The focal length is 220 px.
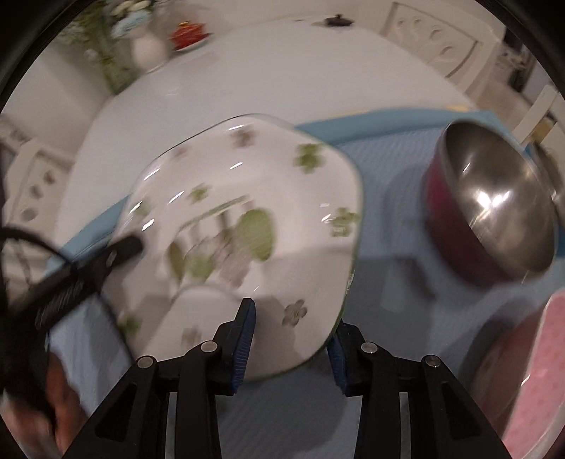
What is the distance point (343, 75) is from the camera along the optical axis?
21.8 cm

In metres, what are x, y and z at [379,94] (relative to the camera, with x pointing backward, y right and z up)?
(-0.198, 0.117, 0.192)

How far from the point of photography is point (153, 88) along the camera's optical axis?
0.972 feet

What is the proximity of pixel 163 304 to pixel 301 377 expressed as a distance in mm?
105

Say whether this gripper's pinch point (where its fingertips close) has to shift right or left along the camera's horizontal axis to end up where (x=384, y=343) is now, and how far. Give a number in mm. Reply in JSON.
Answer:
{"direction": "right", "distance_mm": 63}

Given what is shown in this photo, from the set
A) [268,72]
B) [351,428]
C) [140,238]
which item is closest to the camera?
[351,428]

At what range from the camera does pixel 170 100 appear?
0.838 feet

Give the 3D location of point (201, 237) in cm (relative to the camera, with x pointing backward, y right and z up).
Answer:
(-13.7, -5.5, 0.8)

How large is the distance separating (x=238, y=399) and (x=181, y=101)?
1.211ft

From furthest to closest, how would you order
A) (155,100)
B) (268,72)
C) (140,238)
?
1. (155,100)
2. (268,72)
3. (140,238)

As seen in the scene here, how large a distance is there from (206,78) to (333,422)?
456 millimetres

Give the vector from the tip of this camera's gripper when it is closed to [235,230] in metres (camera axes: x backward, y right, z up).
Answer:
(-0.004, -0.032, 0.049)

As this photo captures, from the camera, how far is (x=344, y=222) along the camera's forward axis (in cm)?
10.9

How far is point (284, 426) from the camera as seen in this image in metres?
0.112

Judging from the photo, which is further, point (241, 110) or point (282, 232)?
point (241, 110)

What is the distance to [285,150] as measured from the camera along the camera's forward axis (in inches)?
4.67

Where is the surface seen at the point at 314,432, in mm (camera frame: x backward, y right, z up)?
(-109, 20, -123)

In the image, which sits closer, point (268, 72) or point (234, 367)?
point (234, 367)

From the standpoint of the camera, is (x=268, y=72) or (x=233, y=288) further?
(x=268, y=72)

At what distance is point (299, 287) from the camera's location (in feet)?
0.368

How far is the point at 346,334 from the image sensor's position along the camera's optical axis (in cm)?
8.6

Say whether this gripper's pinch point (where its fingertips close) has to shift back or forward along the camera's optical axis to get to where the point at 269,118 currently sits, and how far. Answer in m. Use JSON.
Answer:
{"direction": "forward", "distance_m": 0.069}

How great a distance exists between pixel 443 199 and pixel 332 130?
0.118m

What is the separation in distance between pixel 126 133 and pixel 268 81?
241mm

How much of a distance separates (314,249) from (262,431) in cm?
13.0

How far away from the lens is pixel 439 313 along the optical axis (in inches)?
4.73

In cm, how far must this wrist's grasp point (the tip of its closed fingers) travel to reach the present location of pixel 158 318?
9.0
